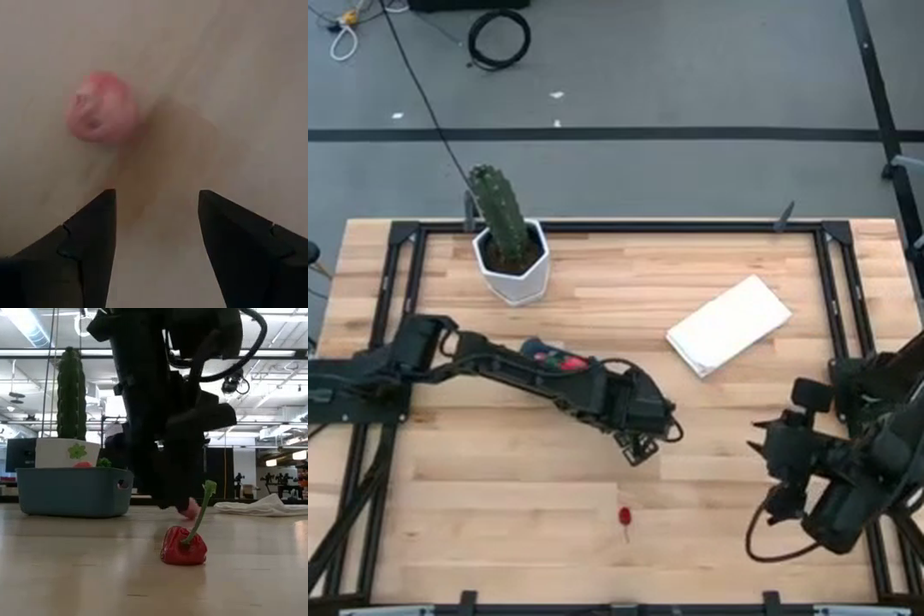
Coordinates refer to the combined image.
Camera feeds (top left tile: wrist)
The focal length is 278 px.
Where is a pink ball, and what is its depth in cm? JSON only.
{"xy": [101, 108], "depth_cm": 10.6}
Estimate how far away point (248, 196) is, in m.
0.119
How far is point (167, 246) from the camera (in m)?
0.122
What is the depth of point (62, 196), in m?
0.123
